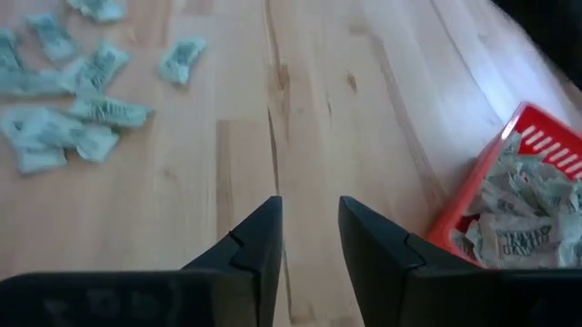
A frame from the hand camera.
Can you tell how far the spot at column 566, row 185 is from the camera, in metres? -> 0.208 metres
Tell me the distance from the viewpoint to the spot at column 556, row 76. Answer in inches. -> 13.4 inches
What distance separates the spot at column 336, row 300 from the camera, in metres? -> 0.191 metres
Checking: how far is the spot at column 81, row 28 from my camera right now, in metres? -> 0.263 metres
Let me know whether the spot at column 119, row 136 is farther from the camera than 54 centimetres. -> Nope
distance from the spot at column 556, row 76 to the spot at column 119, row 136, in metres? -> 0.459 metres
